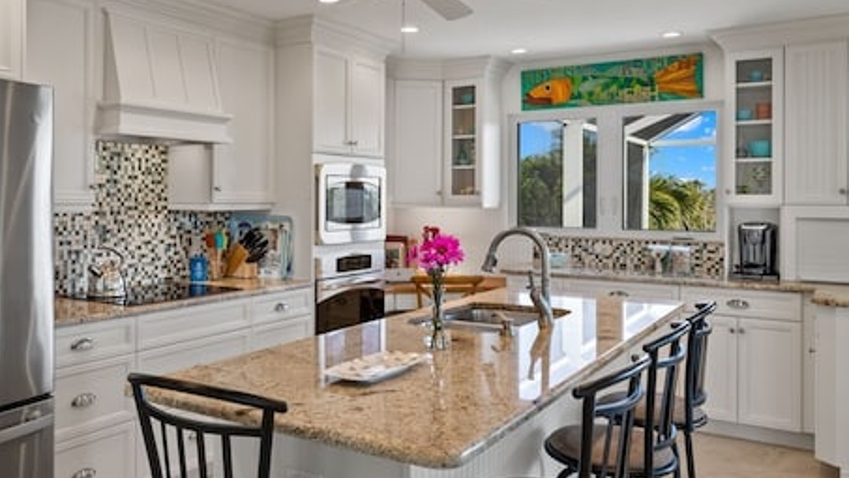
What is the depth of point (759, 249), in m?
4.938
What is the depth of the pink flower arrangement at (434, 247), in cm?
276.3
